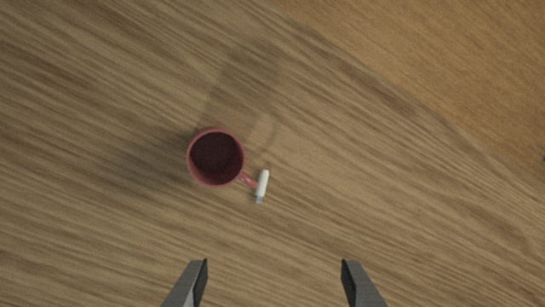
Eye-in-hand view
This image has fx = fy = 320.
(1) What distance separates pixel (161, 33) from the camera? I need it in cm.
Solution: 45.0
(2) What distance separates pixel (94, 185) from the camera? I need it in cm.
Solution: 45.7
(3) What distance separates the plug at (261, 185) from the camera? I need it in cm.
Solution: 50.2
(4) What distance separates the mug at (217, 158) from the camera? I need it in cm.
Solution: 48.8
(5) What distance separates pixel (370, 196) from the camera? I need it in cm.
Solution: 56.2
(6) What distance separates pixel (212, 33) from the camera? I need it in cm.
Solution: 46.6
